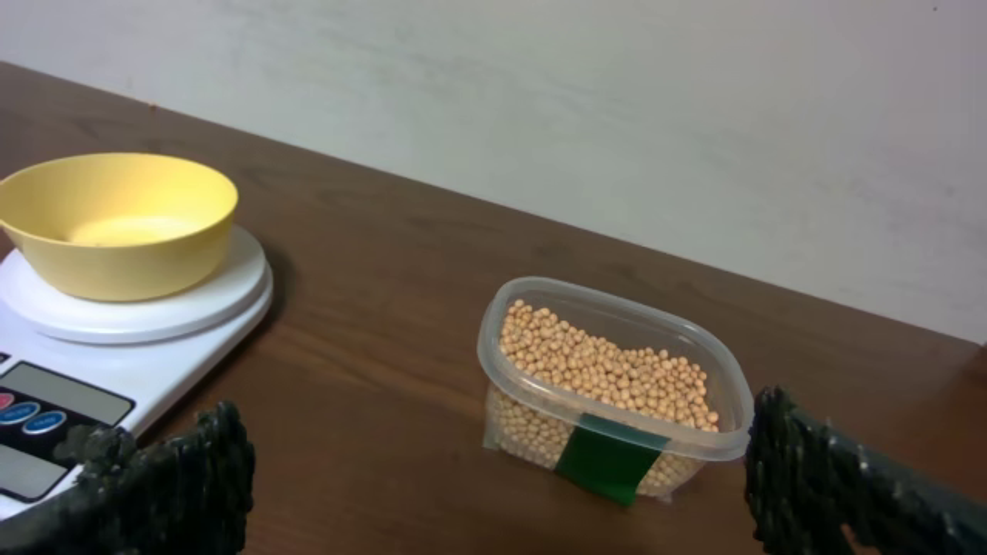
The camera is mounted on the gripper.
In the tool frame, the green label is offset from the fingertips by 6 cm right, 14 cm down and 14 cm forward.
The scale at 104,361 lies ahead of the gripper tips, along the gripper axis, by 15 cm.
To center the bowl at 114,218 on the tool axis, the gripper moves 25 cm left and 3 cm down.
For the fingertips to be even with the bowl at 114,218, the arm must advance 24 cm.
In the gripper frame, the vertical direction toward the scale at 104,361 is down.
